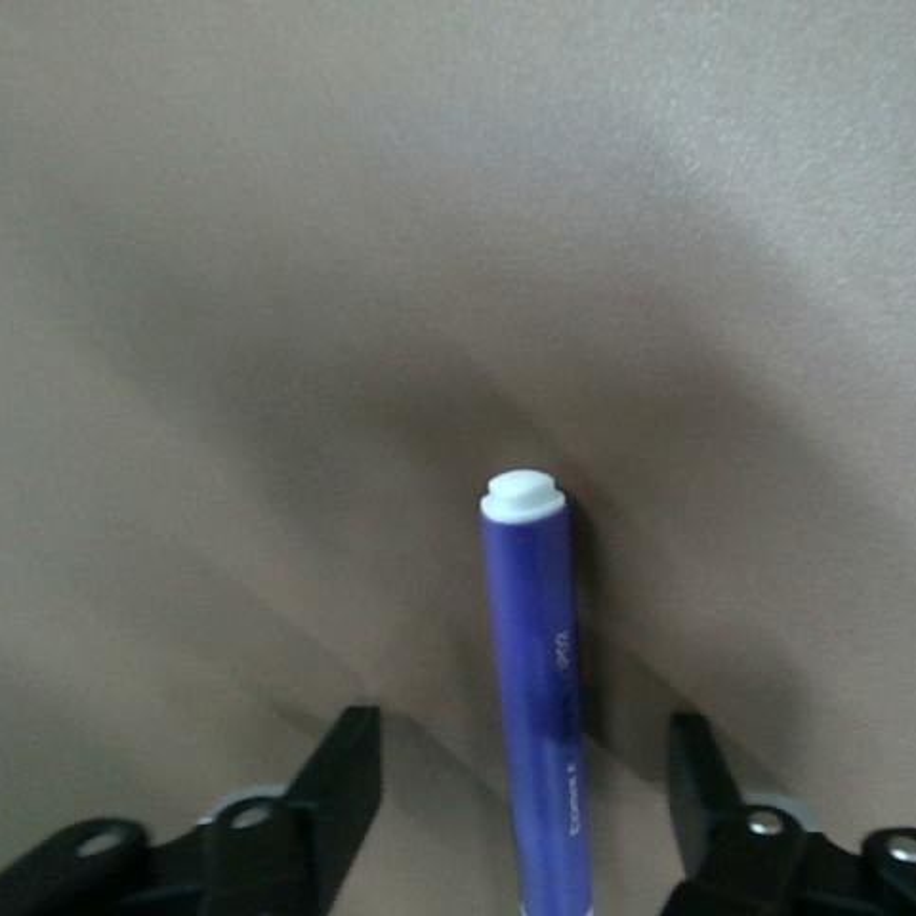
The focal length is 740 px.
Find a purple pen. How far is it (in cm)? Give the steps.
Position in the image: (541, 689)
Endpoints: (501, 696), (579, 690)
Size in the image = √((579 - 501)² + (696 - 690)²) = 78 px
True size ≈ 1.5 cm
Depth = focal length × true size / size in the image = 740 × 1.5 / 78 = 14.2 cm
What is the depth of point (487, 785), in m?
0.15
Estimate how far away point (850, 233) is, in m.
0.12
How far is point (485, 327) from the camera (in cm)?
12.7
